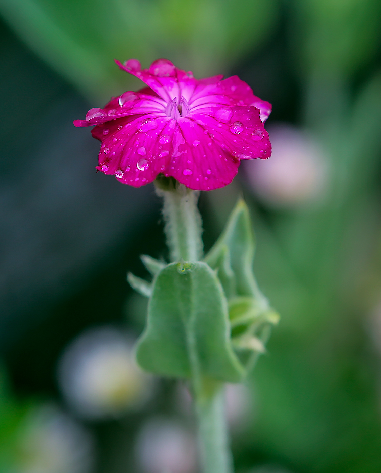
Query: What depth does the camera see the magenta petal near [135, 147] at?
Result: About 10.1 centimetres
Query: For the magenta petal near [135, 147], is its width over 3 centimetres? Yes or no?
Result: No
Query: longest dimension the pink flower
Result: About 2.8 centimetres
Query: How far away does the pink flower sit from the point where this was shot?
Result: About 10.4 centimetres
